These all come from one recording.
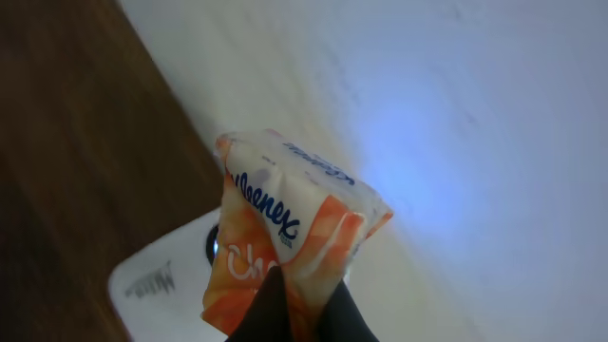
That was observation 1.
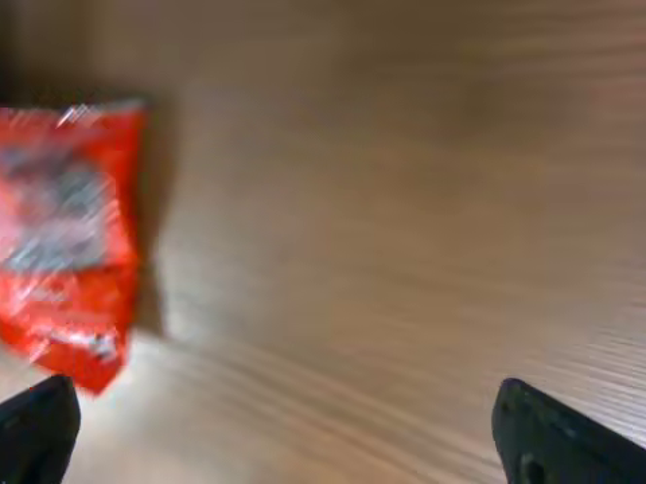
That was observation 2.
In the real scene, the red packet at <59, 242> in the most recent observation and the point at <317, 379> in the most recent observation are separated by 16.3 cm, point to point.
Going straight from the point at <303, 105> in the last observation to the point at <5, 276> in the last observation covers 20.6 cm.
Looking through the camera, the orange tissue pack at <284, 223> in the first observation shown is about 8.0 cm away.
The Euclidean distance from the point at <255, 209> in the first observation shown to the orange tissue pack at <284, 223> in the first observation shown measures 1.4 cm.
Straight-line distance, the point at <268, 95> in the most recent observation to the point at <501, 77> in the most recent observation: 10.0 cm.
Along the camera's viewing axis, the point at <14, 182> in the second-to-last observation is 17.4 cm out.
